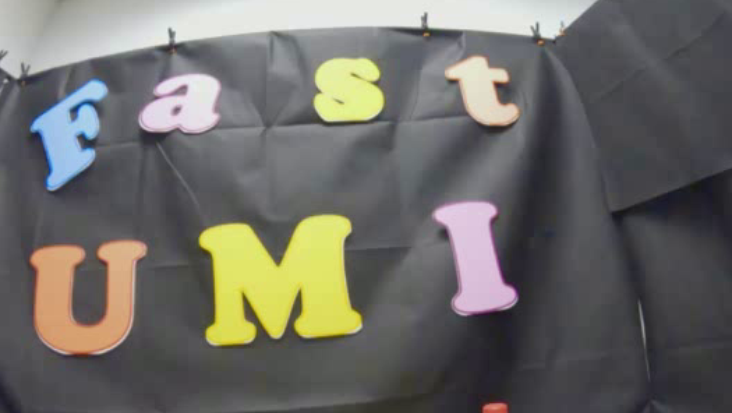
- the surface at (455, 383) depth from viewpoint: 921 millimeters
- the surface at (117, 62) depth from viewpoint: 1131 millimeters
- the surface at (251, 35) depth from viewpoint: 1169 millimeters
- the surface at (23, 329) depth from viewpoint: 839 millimeters
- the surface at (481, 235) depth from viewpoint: 1063 millimeters
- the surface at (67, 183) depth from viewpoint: 1012 millimeters
